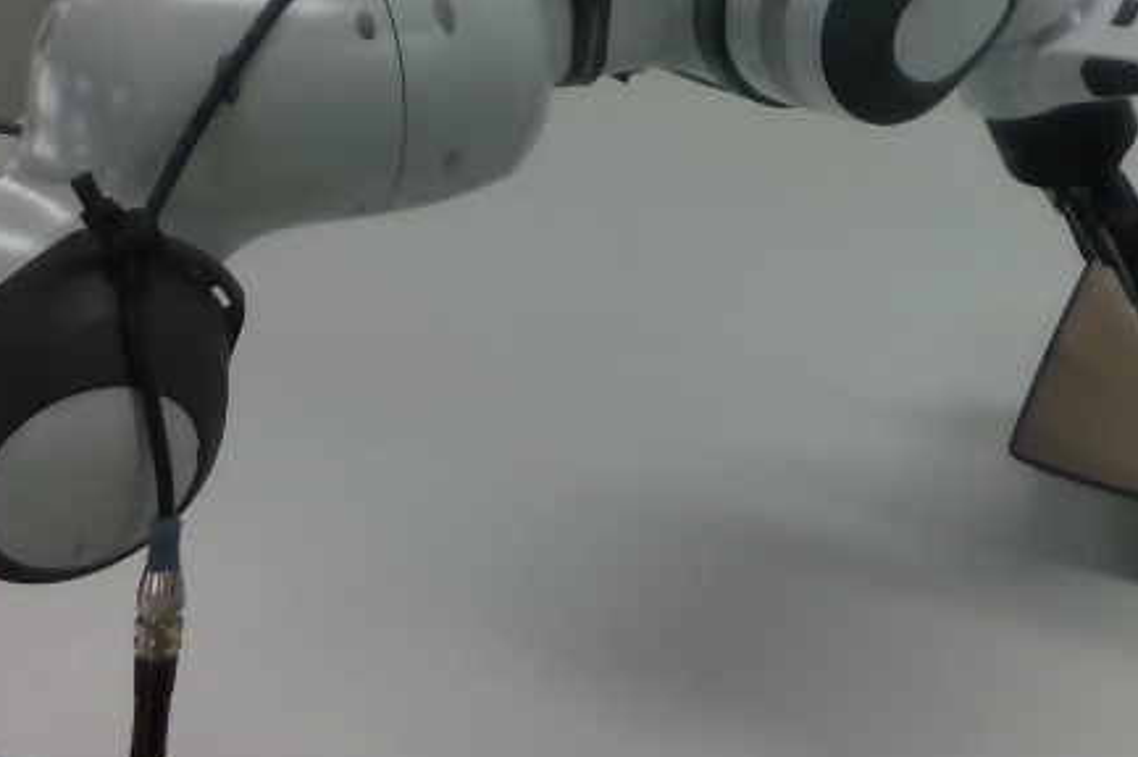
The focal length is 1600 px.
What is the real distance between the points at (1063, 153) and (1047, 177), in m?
0.02
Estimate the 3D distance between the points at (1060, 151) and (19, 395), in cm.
52.7
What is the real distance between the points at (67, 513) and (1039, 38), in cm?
49.2
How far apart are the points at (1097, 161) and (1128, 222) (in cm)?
3.5
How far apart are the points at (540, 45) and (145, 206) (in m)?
0.16
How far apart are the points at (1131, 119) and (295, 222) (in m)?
0.46
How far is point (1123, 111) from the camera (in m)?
0.83
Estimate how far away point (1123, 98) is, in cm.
82.9
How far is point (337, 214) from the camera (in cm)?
59.1
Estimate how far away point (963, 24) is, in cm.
72.2
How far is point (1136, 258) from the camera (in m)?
0.82
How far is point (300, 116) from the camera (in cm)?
55.1
